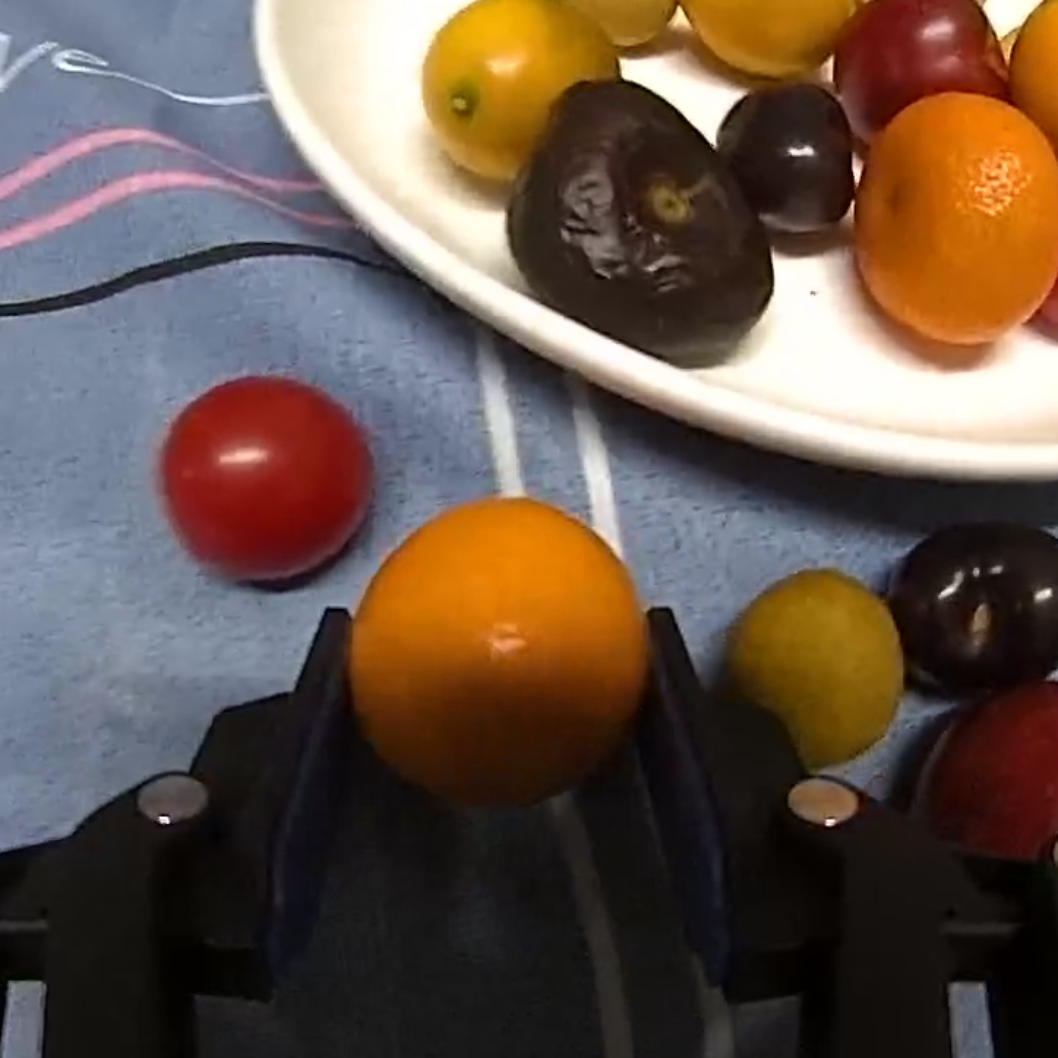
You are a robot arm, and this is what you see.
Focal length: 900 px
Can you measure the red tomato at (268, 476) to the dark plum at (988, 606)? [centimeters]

Straight line: 10.3 cm.

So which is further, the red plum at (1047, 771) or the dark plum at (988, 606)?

The dark plum is the farther one.

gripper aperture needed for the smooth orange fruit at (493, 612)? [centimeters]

Just about 3.6 cm.

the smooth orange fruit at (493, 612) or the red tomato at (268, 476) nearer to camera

The smooth orange fruit is nearer.

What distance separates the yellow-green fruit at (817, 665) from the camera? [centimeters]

Roughly 10.9 cm from the viewpoint.

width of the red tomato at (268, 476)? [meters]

About 0.031 m.

